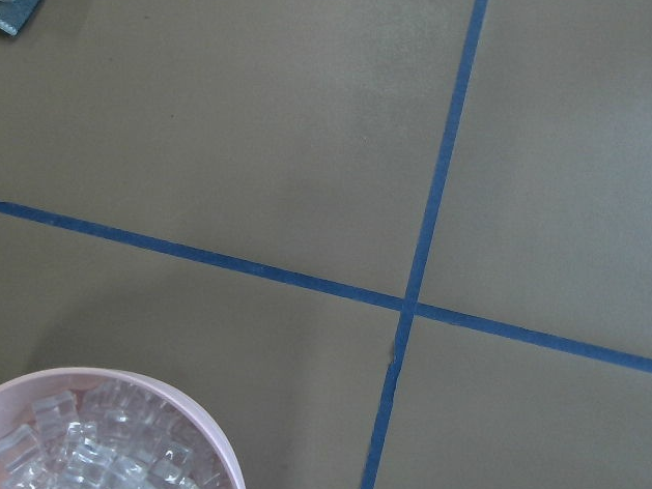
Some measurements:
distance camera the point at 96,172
39 centimeters or so.
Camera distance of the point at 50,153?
Somewhere near 39 centimeters.
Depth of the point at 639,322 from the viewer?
Its depth is about 37 centimeters.
